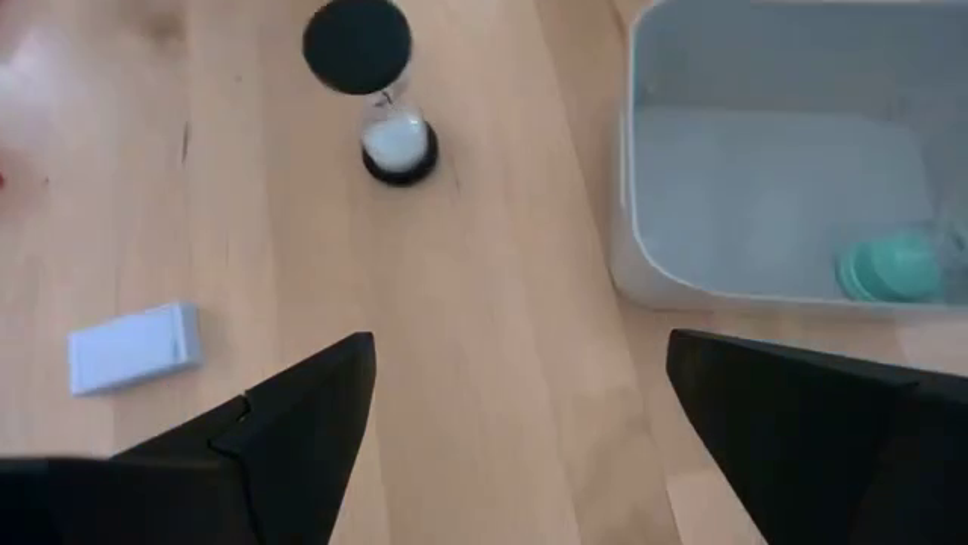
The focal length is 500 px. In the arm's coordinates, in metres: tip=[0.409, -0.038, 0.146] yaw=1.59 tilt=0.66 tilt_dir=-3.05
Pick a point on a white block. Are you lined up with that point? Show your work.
White block: at (139, 347)
Where the gripper would land if lowered straight down: (520, 395)
Offset right in the image ≈ -0.202 m
Offset up in the image ≈ 0.023 m
Image right, in the arm's axes = (cos(yaw), sin(yaw)) = (cos(1.59), sin(1.59)) = (-0.019, 1.000)
Image up, in the arm's axes = (-sin(yaw), cos(yaw)) = (-1.000, -0.019)
Move = offset right × image right + offset up × image up = -0.202 × (-0.019, 1.000) + 0.023 × (-1.000, -0.019) = (-0.019, -0.202) m
Target = tip + move = (0.409, -0.038) + (-0.019, -0.202) = (0.390, -0.240) m
Distance to move = √((-0.019)² + (-0.202)²) = 0.203 m
Lined up (within 0.02 m)? 0.203 ≥ 0.02, so no
